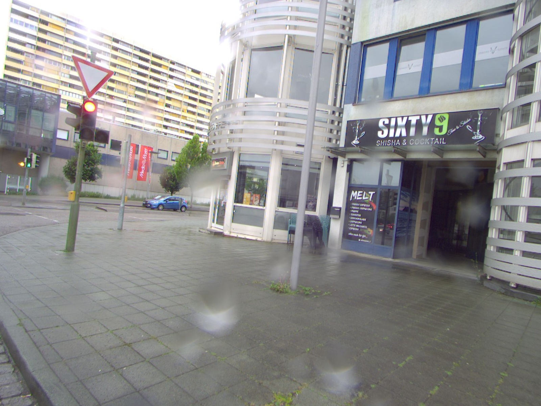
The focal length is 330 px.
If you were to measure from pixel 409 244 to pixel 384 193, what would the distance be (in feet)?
6.89

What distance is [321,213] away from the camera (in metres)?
12.4

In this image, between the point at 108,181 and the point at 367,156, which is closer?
the point at 367,156

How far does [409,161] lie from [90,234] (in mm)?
10124

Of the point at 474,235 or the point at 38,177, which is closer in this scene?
the point at 474,235

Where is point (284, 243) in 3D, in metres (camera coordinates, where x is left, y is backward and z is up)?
(-0.54, -12.42, -1.44)

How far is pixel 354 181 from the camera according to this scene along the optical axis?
1146cm

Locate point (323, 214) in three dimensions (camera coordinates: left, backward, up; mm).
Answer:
(-2000, -12458, -416)

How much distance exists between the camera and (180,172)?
44.0 metres

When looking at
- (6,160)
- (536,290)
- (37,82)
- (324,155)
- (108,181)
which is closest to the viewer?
(536,290)

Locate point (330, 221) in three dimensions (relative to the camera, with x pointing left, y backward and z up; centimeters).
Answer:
(-219, -1199, -66)

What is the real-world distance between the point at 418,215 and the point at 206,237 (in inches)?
307

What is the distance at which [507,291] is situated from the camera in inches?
254

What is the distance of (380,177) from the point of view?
10.8 meters

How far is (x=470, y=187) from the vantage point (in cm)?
1586

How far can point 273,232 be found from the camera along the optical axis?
1250 centimetres

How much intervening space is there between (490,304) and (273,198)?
7989mm

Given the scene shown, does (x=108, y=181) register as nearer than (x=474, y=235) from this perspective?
No

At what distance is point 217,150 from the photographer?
14.8 metres

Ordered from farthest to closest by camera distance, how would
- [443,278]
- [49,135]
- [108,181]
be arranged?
[108,181], [49,135], [443,278]

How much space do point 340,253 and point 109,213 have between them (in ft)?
52.7

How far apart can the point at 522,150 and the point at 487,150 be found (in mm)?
1980

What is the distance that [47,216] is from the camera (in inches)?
622
